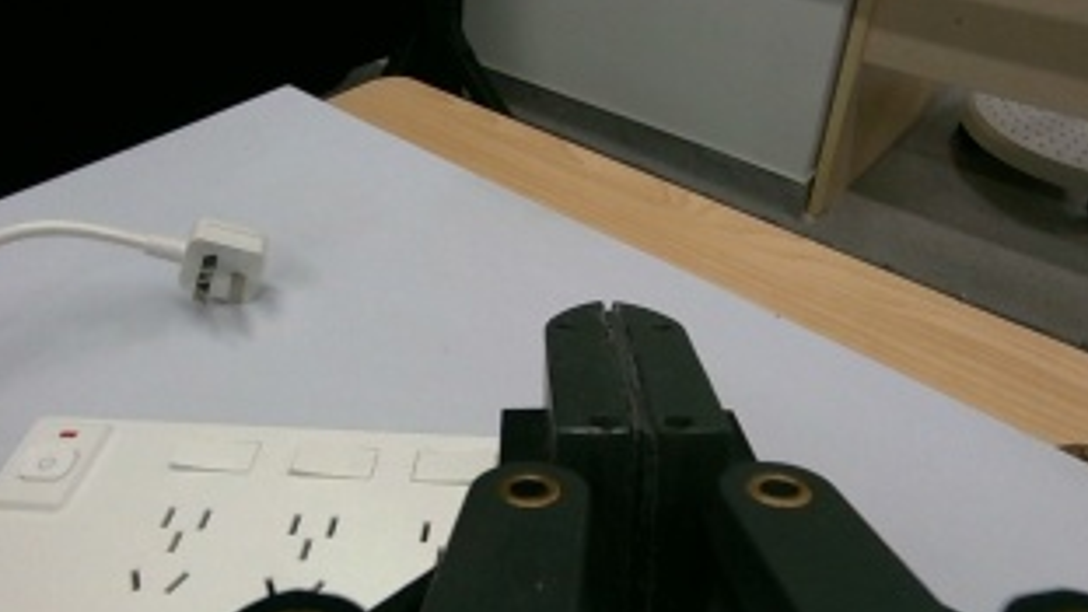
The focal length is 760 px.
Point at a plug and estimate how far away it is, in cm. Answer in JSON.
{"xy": [225, 253], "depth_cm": 35.6}
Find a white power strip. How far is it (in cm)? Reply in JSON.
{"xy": [141, 522], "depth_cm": 25.4}
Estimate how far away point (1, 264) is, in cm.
40.9
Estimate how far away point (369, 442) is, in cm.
27.9
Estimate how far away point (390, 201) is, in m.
0.447
